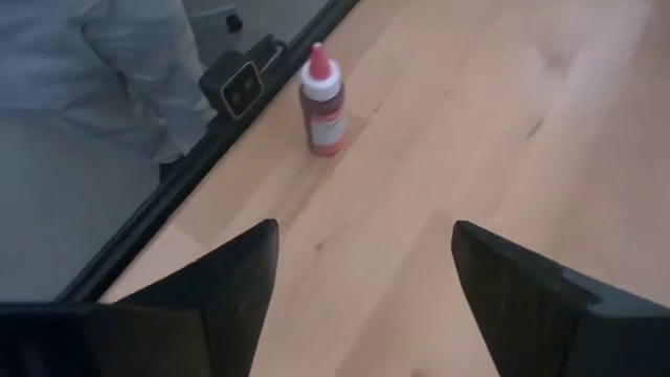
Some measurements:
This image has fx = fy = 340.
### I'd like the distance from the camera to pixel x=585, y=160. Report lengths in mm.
311 mm

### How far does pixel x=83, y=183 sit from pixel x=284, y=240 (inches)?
43.4 in

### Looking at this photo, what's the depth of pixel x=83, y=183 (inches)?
42.6 in

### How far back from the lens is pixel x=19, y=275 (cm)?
98.8 cm

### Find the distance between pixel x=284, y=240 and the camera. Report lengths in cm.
29.1 cm

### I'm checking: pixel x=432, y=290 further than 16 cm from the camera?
Yes

